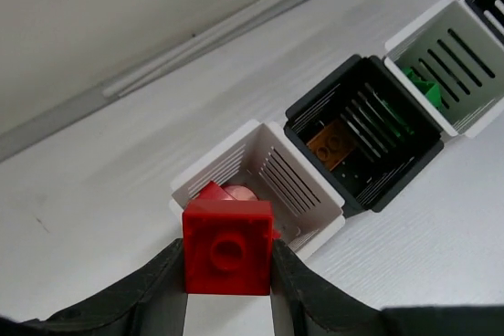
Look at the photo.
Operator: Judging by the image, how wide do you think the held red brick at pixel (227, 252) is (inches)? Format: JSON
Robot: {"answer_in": 1.3}
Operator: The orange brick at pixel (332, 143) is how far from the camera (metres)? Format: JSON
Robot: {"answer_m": 0.314}
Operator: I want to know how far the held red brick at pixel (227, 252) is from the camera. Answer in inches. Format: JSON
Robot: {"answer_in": 5.2}
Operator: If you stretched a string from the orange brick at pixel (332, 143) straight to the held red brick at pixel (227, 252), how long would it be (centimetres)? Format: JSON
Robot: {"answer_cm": 21.5}
